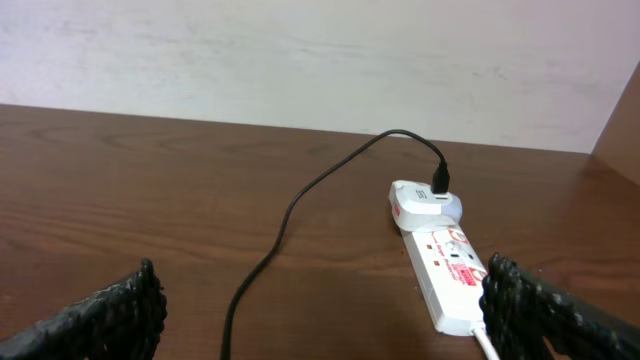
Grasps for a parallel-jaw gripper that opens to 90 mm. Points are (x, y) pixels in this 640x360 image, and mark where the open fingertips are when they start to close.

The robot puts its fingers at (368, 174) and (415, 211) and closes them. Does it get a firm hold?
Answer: No

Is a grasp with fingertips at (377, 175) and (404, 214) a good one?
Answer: No

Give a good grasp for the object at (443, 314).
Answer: [[396, 166], [465, 204]]

